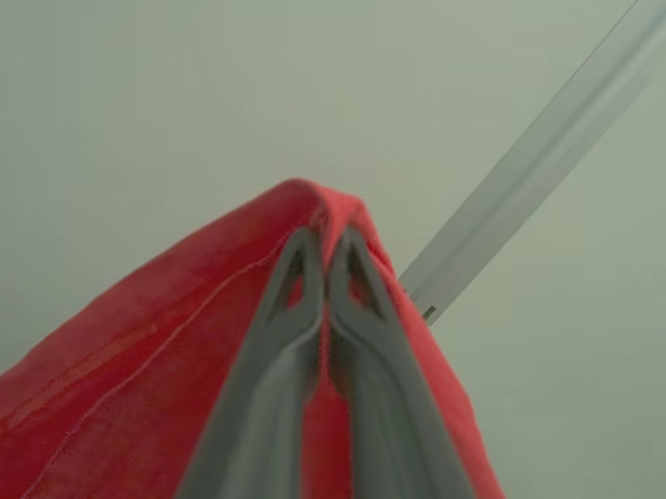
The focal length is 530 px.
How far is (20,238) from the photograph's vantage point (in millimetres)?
443

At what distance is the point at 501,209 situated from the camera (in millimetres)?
567

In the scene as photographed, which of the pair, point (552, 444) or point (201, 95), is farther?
point (552, 444)

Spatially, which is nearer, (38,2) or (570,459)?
(38,2)

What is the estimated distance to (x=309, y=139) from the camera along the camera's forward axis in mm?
476

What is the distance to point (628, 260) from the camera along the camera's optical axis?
64.0 cm

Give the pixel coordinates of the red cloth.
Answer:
[100,448]

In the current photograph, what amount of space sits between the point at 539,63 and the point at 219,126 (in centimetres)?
31.5

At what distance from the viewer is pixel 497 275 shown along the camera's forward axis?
1.953 feet

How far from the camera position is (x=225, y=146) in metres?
0.458

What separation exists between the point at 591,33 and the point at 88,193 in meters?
0.499

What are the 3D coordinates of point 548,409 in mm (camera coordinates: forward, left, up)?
(699, -274, -204)

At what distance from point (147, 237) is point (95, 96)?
0.131 m

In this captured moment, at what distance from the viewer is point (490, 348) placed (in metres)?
0.633

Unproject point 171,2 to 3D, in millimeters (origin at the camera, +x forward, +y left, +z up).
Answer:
(400, 128, 196)

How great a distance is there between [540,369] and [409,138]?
353 millimetres

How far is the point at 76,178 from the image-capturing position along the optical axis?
1.427 feet

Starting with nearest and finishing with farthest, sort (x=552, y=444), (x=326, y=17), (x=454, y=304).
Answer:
(x=326, y=17)
(x=454, y=304)
(x=552, y=444)
